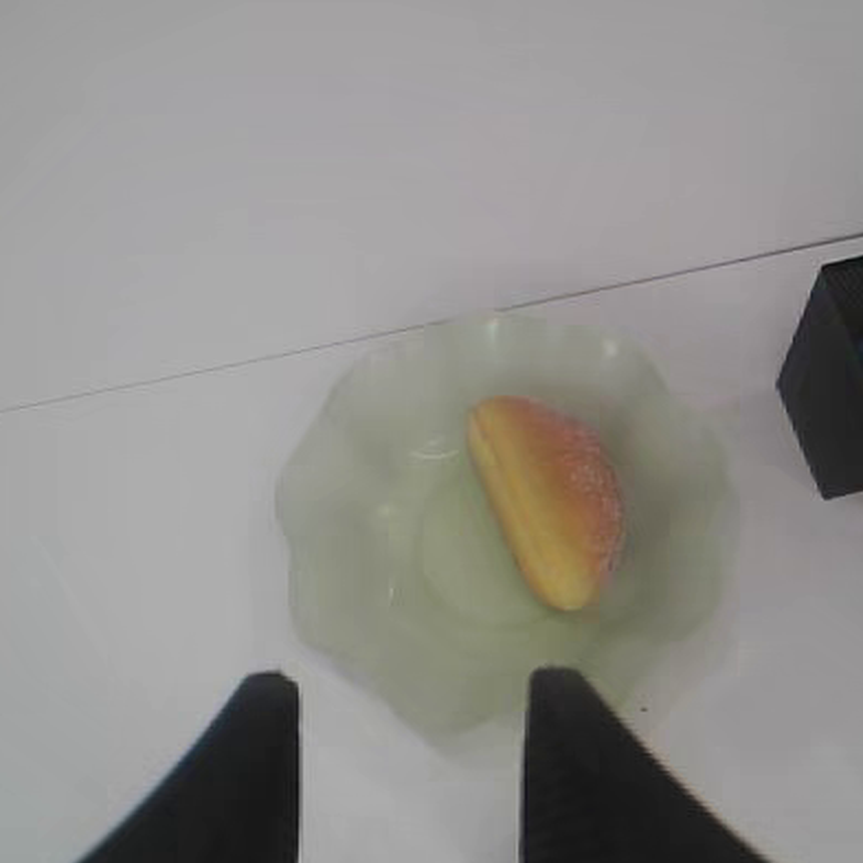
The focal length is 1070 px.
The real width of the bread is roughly 62 mm.
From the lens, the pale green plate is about 560 mm away.
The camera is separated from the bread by 521 mm.
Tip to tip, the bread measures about 107 mm.
